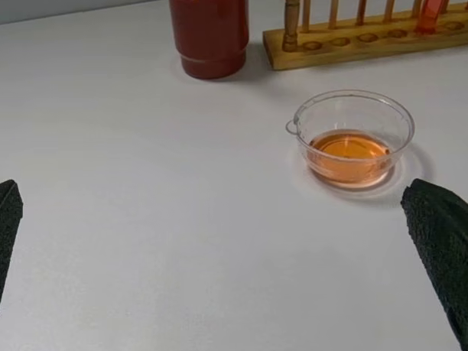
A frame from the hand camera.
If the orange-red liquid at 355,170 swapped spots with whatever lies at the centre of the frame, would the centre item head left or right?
right
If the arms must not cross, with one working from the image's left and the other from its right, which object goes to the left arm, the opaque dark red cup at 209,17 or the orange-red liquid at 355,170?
the opaque dark red cup
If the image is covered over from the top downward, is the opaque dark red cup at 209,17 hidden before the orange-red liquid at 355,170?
yes
